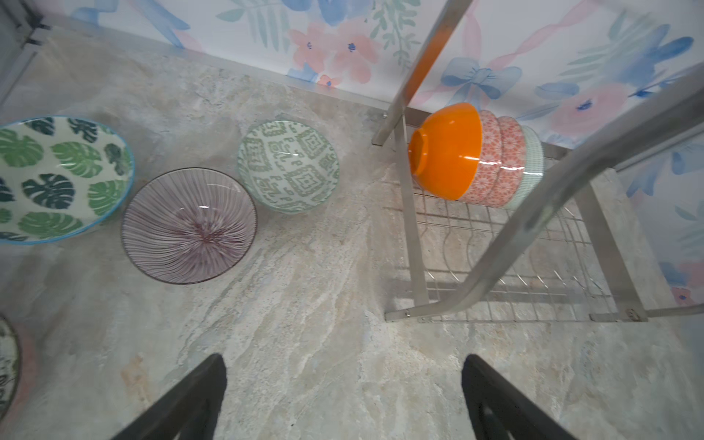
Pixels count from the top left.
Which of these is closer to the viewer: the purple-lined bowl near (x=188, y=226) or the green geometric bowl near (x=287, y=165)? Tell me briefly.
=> Should be the purple-lined bowl.
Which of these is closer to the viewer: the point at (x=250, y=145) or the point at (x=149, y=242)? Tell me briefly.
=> Should be the point at (x=149, y=242).
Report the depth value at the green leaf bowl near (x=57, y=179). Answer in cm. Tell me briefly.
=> 25.6 cm or so.
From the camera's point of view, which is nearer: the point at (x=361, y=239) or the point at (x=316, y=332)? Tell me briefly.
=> Pretty sure it's the point at (x=316, y=332).
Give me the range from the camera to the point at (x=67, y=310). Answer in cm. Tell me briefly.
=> It's about 23.3 cm away.
